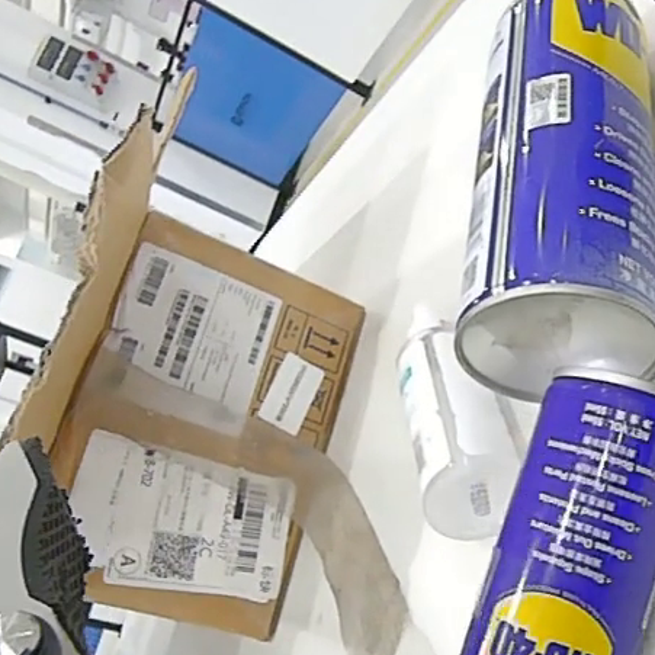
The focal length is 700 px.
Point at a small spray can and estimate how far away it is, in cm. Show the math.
Pixel: (577, 548)
Endpoints: (491, 563), (652, 613)
Size in pixels = √((652 - 491)² + (613 - 563)²) = 169 px
Actual size ≈ 4.4 cm
Depth = focal length · actual size / size in pixels = 700 · 4.4 / 169 = 18.2 cm
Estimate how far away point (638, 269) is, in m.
0.202
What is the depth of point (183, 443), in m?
0.430
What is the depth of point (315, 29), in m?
3.677
